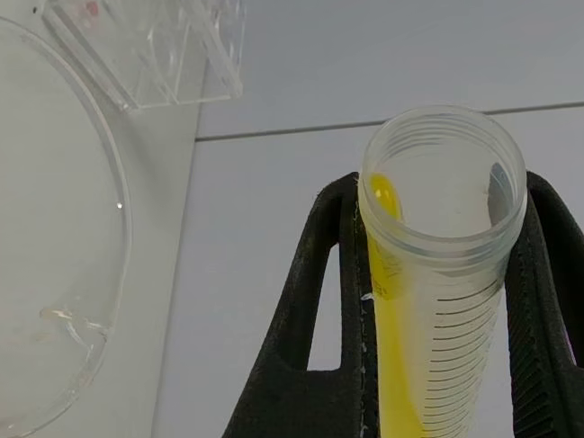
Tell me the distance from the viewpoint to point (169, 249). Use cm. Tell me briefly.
The depth of point (169, 249) is 42.3 cm.
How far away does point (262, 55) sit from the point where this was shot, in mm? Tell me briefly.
The z-distance from the camera to point (262, 55) is 500 mm.
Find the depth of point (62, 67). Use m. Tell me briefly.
The estimated depth of point (62, 67) from the camera is 0.318 m.
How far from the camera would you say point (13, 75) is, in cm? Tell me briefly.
The depth of point (13, 75) is 28.4 cm.
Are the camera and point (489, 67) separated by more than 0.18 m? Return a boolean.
True
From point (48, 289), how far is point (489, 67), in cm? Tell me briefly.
The segment joining point (48, 289) and point (489, 67) has a length of 33.1 cm.
